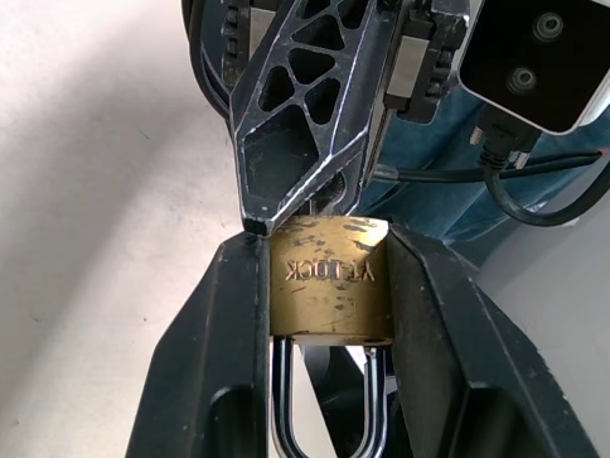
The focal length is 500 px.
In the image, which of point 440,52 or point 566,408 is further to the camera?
point 440,52

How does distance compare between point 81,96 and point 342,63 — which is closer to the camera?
point 342,63

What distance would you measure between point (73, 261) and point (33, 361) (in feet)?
0.170

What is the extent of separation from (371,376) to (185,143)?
271 millimetres

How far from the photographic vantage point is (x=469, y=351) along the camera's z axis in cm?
6.4

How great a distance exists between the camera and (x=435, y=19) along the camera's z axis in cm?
11.9

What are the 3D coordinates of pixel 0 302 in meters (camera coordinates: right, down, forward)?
(-0.127, 0.031, 0.201)

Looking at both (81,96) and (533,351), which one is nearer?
(533,351)

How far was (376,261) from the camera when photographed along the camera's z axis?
92 millimetres

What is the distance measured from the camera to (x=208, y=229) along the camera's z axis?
1.000 ft

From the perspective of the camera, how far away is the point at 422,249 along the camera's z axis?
0.277 ft

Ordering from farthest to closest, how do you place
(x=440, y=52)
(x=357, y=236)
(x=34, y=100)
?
(x=34, y=100) > (x=440, y=52) > (x=357, y=236)

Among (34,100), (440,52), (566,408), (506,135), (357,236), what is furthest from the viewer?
(34,100)

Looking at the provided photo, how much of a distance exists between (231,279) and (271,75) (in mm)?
44

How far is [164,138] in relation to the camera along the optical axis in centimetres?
32.3

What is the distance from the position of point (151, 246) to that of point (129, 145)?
7.2 centimetres

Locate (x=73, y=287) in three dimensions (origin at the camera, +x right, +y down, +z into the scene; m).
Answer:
(-0.108, 0.027, 0.226)

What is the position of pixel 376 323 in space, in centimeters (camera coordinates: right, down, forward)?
(1.3, 1.7, 8.9)

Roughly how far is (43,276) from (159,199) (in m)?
0.088

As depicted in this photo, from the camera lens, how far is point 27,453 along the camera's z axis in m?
0.181

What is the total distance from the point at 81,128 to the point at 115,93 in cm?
4.5

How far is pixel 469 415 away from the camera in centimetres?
6.3

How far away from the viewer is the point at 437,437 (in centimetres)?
6.7
